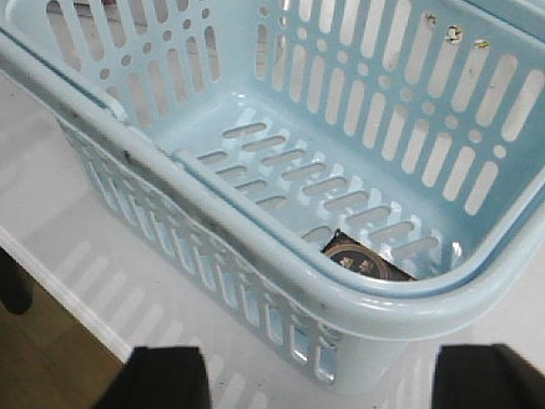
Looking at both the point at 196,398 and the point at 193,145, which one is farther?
the point at 193,145

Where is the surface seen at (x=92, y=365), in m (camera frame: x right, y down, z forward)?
(-0.360, 0.325, 1.253)

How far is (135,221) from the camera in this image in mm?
429

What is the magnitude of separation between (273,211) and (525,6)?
22.1 cm

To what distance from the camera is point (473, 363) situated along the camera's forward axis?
0.337ft

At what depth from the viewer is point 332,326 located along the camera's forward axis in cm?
23.3

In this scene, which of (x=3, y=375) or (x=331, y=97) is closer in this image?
(x=331, y=97)

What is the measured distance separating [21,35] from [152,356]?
253 mm

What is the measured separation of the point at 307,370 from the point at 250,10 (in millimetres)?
275

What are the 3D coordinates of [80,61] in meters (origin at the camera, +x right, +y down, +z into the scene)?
(-0.122, -0.091, 0.405)

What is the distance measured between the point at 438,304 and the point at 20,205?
35.3cm

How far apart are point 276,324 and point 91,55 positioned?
226 millimetres

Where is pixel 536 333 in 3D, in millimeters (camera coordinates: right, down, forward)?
(183, 89, 416)

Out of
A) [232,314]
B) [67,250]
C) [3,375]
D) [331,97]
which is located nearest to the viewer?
[232,314]

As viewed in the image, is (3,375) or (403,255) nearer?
(403,255)

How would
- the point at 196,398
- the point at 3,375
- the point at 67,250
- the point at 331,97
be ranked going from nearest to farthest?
1. the point at 196,398
2. the point at 67,250
3. the point at 331,97
4. the point at 3,375

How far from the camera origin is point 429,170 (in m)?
0.454

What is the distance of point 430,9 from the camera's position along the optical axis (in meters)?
0.372

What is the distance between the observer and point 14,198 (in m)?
0.475

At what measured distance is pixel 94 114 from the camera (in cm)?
27.9

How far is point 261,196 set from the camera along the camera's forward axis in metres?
0.475

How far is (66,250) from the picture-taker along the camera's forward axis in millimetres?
447

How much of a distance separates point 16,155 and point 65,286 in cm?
13.3
